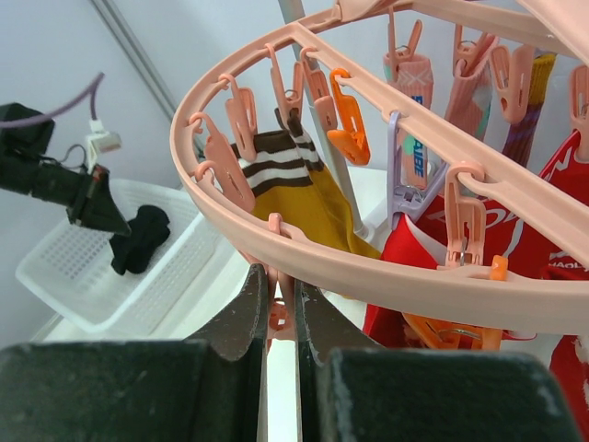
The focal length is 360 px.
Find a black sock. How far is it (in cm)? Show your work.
Position in the image: (139, 241)
Edge pixels: (114, 269), (165, 213)
Size in pixels = sqrt((165 - 114)**2 + (269 - 213)**2) = 76 px
Physical size ~ 14.5 cm
Depth = focal length * physical size / size in pixels = 360 * 14.5 / 76 = 68.7 cm
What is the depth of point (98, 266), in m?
0.75
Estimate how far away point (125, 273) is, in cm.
70.4
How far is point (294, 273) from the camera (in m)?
0.13
